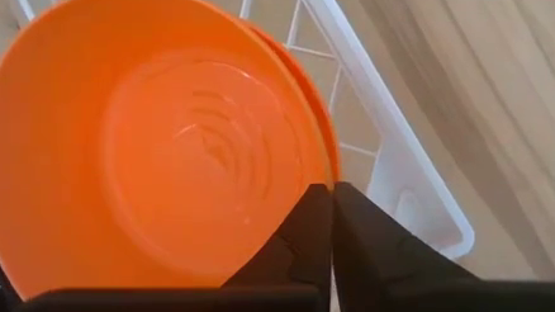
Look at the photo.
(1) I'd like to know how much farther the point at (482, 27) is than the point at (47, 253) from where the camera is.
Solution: 13.4 centimeters.
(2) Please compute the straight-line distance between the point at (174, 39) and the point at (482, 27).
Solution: 23.5 centimeters.
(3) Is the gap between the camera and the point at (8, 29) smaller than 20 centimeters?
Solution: No.
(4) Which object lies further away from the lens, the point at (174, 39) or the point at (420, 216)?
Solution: The point at (420, 216).
